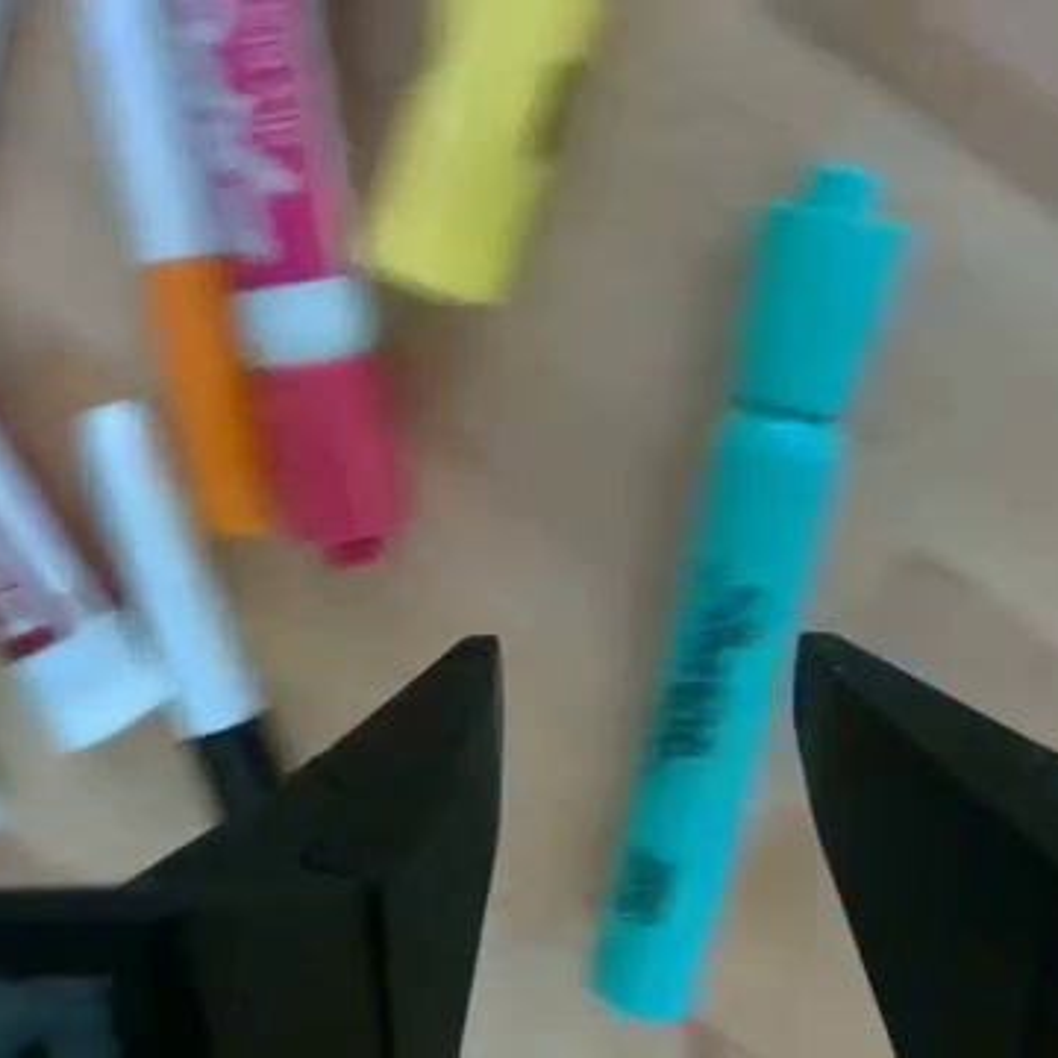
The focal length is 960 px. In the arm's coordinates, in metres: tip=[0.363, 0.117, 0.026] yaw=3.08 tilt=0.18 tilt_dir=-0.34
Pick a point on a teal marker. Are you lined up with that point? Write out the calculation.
Teal marker: pixel (736, 700)
Where the gripper would land: (679, 620)
Error right in the picture ≈ 0.008 m
Error up in the picture ≈ -0.011 m
Picture right, in the arm's axes = (cos(yaw), sin(yaw)) = (cos(3.08), sin(3.08)) = (-0.998, 0.062)
Picture up, in the arm's axes = (-sin(yaw), cos(yaw)) = (-0.062, -0.998)
Move = error right × picture right + error up × picture up = 0.008 × (-0.998, 0.062) + (-0.011) × (-0.062, -0.998) = (-0.007, 0.011) m
Target = tip + move = (0.363, 0.117) + (-0.007, 0.011) = (0.356, 0.128) m
Distance to move = √((-0.007)² + 0.011²) = 0.013 m
Lined up (within 0.02 m)? 0.013 < 0.02, so yes
